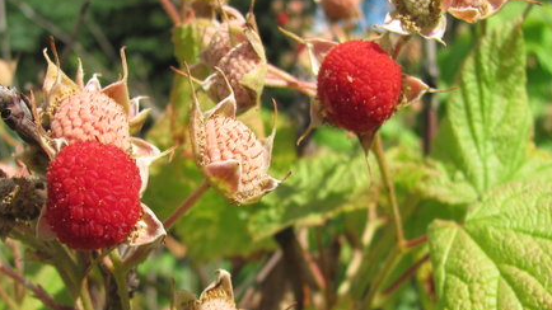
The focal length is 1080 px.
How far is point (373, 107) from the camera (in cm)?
16.6
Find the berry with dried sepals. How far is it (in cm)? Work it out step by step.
Pixel: (232, 153)
Endpoints: (196, 97), (260, 198)
Span in pixels = √((260 − 196)² + (198 − 97)²) = 120 px
True span ≈ 1.8 cm
Distance from the camera = focal length × true span / span in pixels = 1080 × 1.8 / 120 = 16.2 cm
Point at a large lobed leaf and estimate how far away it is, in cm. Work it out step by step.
Pixel: (487, 113)
Endpoints: (475, 191), (508, 26)
Span in pixels = √((508 − 475)² + (191 − 26)²) = 168 px
True span ≈ 3.3 cm
Distance from the camera = focal length × true span / span in pixels = 1080 × 3.3 / 168 = 21.2 cm
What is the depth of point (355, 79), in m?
0.165
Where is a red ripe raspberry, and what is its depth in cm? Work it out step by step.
Pixel: (92, 196)
Endpoints: (90, 249), (94, 141)
Span in pixels = √((94 − 90)² + (249 − 141)²) = 108 px
True span ≈ 1.5 cm
Distance from the camera = focal length × true span / span in pixels = 1080 × 1.5 / 108 = 15.0 cm
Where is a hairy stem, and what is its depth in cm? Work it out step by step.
Pixel: (389, 192)
Endpoints: (375, 134), (403, 249)
Span in pixels = √((403 − 375)² + (249 − 134)²) = 118 px
True span ≈ 2.0 cm
Distance from the camera = focal length × true span / span in pixels = 1080 × 2.0 / 118 = 18.3 cm
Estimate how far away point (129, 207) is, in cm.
14.7
